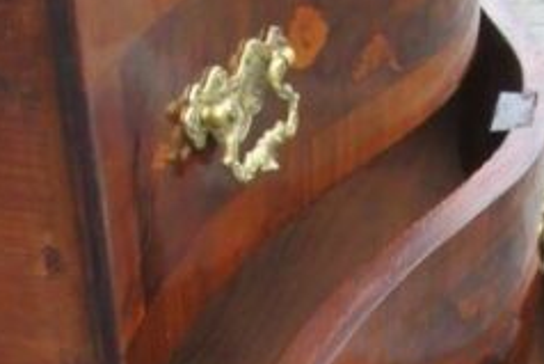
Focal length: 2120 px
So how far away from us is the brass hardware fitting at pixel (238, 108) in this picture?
That's 110.8 cm.
